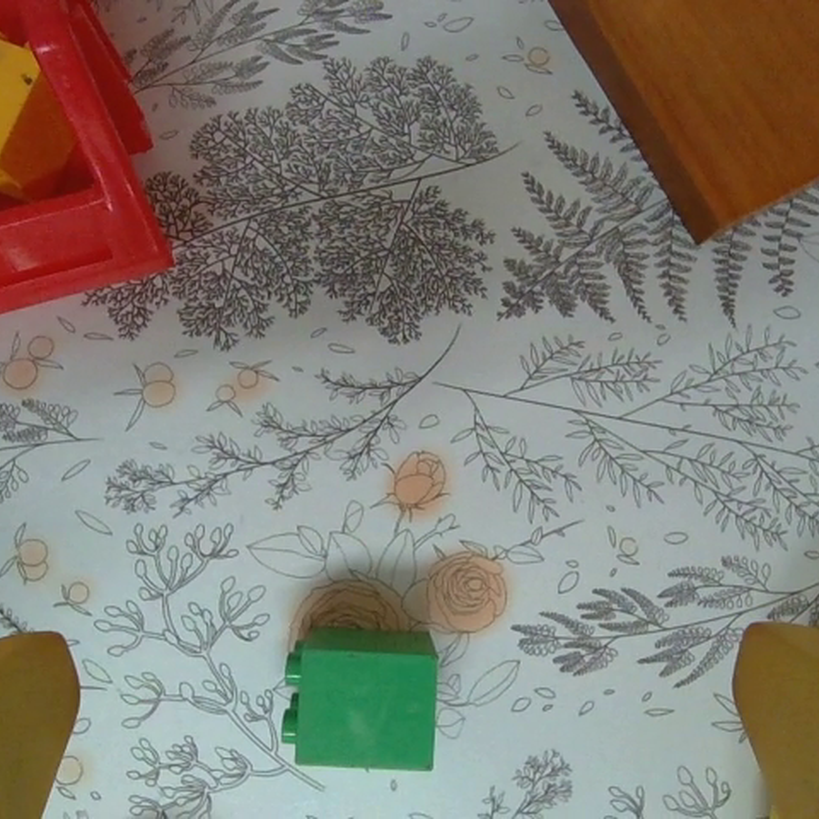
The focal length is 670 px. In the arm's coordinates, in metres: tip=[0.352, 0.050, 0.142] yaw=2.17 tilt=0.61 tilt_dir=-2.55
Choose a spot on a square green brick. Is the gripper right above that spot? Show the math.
Square green brick: pixel (362, 698)
Where the gripper would land: (401, 583)
Offset right in the image: about -0.012 m
Offset up in the image: about -0.028 m
Image right, in the arm's axes = (cos(yaw), sin(yaw)) = (cos(2.17), sin(2.17)) = (-0.564, 0.826)
Image up, in the arm's axes = (-sin(yaw), cos(yaw)) = (-0.826, -0.564)
Move = offset right * image right + offset up * image up = -0.012 * (-0.564, 0.826) + (-0.028) * (-0.826, -0.564) = (0.030, 0.006) m
Goal = tip + move = (0.352, 0.050) + (0.030, 0.006) = (0.382, 0.056) m
Length of the move = sqrt(0.030^2 + 0.006^2) = 0.031 m
Lined up (within 0.02 m)? 0.031 >= 0.02, so no
